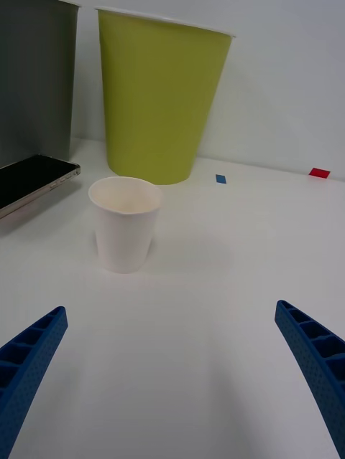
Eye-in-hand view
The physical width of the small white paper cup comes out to 5.7 cm.
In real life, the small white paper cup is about 10.1 cm long.
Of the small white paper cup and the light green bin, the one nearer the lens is the small white paper cup.
